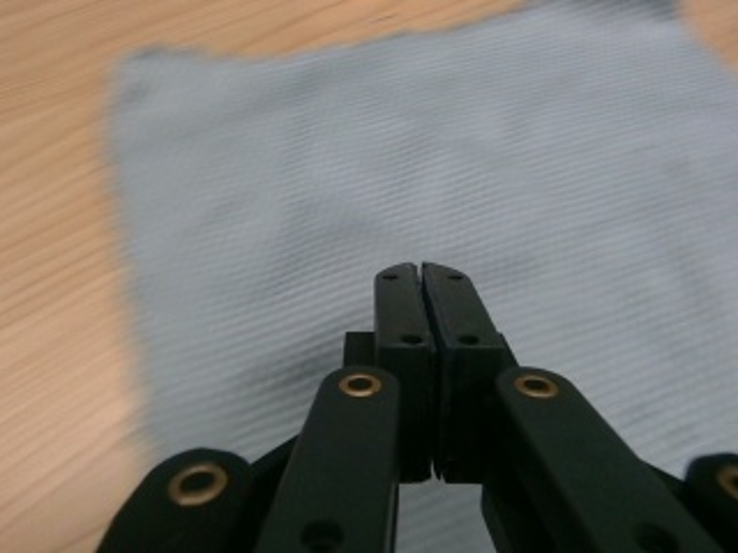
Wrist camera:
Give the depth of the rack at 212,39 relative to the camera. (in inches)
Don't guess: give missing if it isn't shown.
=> missing
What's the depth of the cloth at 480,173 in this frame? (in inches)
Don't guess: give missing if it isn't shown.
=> 6.7 in
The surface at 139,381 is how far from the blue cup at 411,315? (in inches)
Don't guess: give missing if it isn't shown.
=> missing
